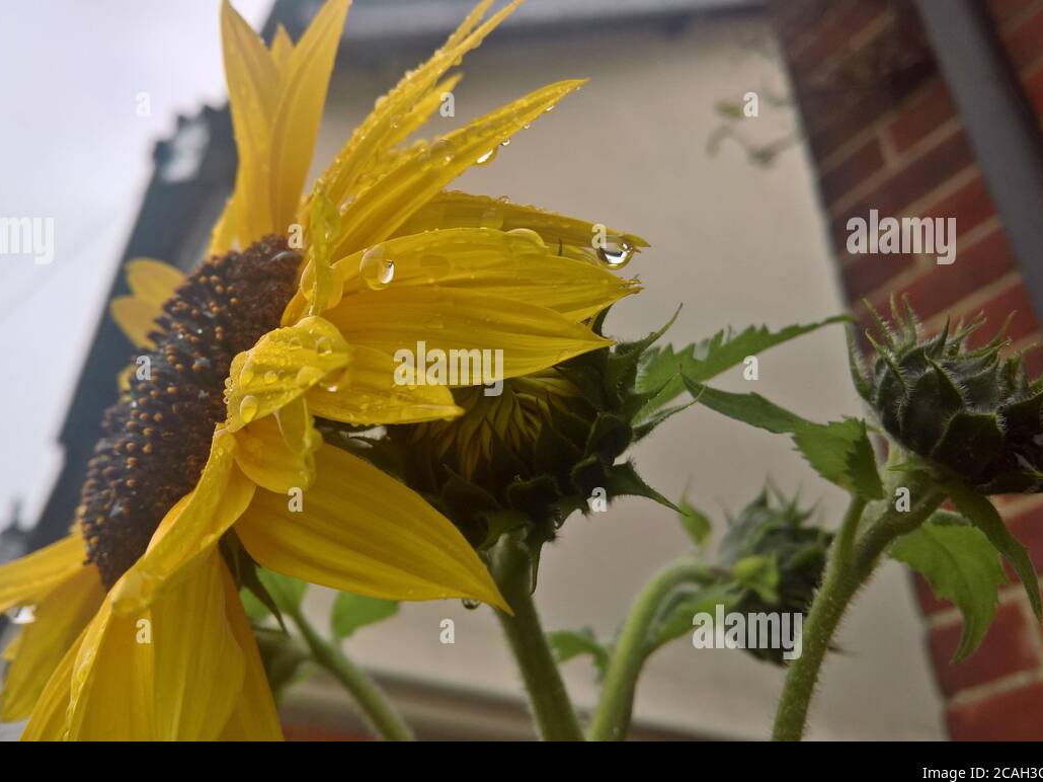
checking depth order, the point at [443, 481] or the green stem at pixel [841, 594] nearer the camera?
The point at [443, 481]
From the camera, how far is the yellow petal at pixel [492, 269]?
0.211 m
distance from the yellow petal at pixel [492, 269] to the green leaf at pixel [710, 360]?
0.056 m
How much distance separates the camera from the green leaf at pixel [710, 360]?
0.236 m
